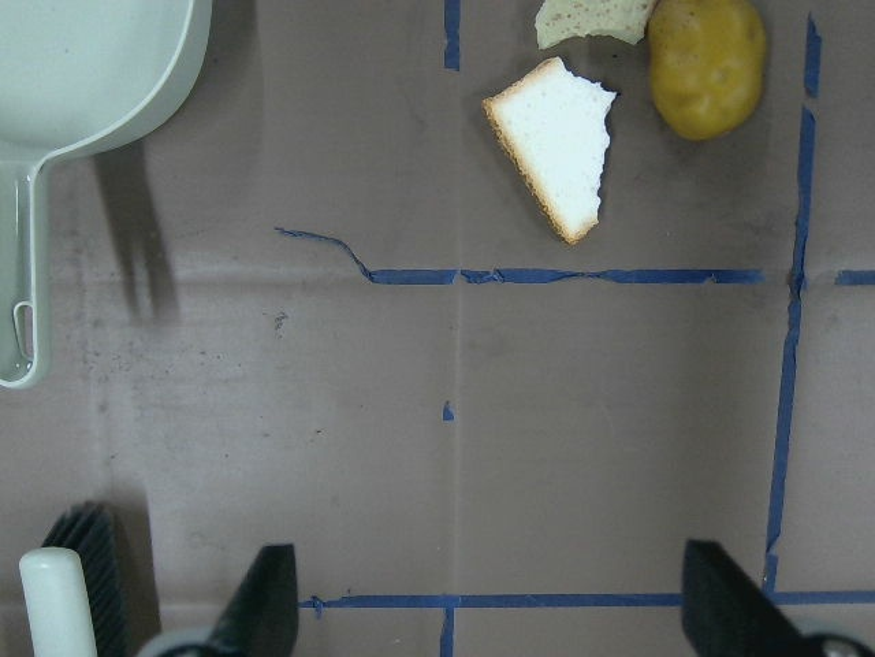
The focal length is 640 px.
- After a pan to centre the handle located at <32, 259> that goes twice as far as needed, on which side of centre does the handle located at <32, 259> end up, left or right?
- Right
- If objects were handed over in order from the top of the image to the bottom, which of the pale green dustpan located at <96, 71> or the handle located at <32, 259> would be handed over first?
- The pale green dustpan
